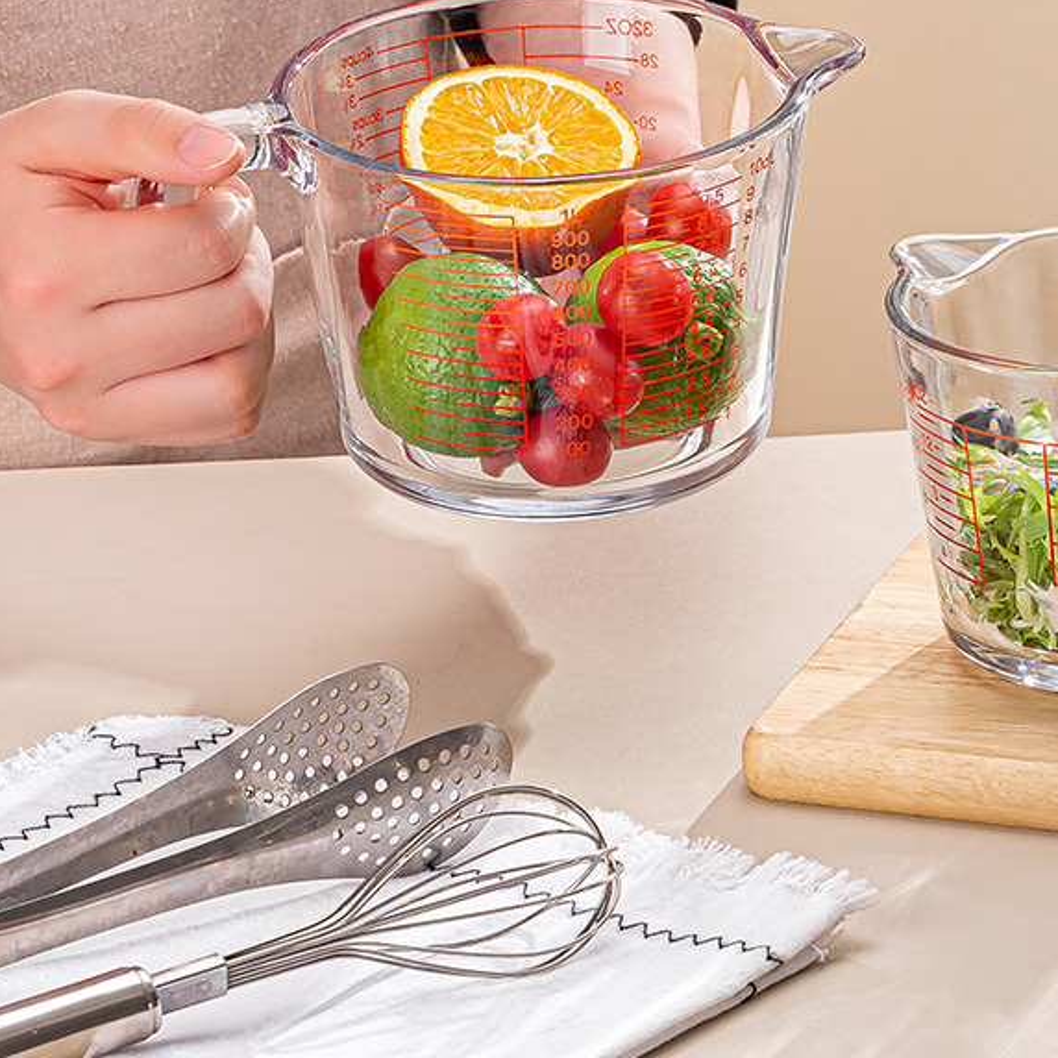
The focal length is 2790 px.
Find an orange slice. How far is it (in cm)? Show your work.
Location: (518, 150)
Edges: (402, 121), (622, 198)
Size in the image = √((622 - 402)² + (198 - 121)²) = 233 px
True size ≈ 6.5 cm
Depth = focal length × true size / size in the image = 2790 × 6.5 / 233 = 77.8 cm
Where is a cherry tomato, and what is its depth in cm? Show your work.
Location: (646, 298)
Edges: (609, 263), (681, 333)
Size in the image = √((681 - 609)² + (333 - 263)²) = 100 px
True size ≈ 2.7 cm
Depth = focal length × true size / size in the image = 2790 × 2.7 / 100 = 75.3 cm
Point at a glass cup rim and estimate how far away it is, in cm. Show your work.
Location: (539, 180)
Edges: (267, 102), (816, 74)
Size in the image = √((816 - 267)² + (102 - 74)²) = 550 px
True size ≈ 15.1 cm
Depth = focal length × true size / size in the image = 2790 × 15.1 / 550 = 76.6 cm
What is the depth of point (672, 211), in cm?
74.8
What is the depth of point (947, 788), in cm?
77.0
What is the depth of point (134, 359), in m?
0.838
